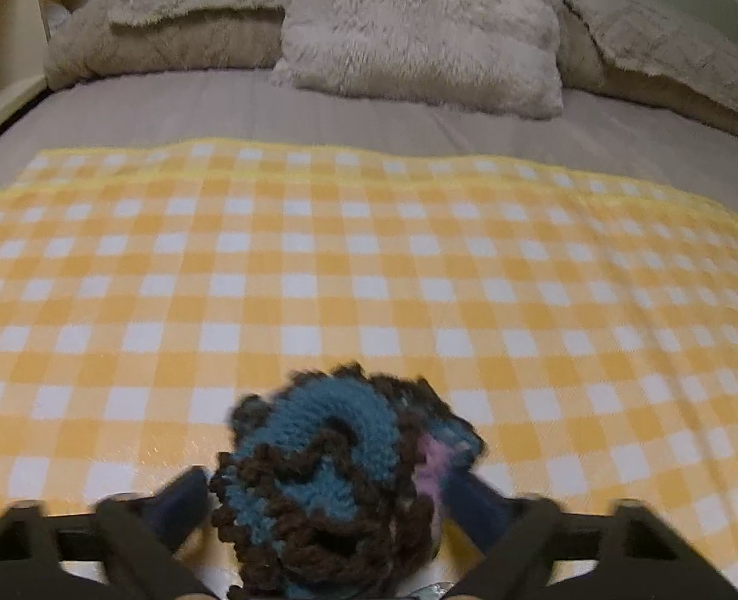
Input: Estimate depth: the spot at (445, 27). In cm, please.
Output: Approximately 44.9 cm.
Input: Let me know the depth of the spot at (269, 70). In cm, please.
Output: Approximately 56.5 cm.
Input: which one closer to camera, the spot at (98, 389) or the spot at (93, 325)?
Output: The spot at (98, 389).
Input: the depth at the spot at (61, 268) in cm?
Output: Approximately 22.8 cm.
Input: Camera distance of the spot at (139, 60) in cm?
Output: Approximately 51.5 cm.
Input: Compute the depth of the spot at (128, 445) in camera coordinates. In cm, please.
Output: Approximately 15.8 cm.
